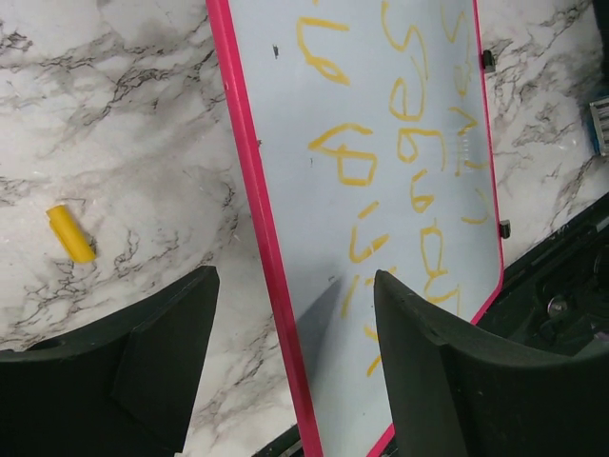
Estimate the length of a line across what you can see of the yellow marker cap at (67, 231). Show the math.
Real size ≈ 4.2 cm
Endpoints: (52, 207), (87, 262)
Apparent size = √((87 − 52)² + (262 − 207)²) = 65 px
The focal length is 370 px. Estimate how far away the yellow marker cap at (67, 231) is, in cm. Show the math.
Depth = focal length × real size / apparent size = 370 × 4.2 / 65 = 23.9 cm
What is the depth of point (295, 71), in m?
0.149
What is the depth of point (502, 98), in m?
0.367
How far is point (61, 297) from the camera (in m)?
0.258
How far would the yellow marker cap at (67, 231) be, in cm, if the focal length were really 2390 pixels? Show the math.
Depth = focal length × real size / apparent size = 2390 × 4.2 / 65 = 154.4 cm
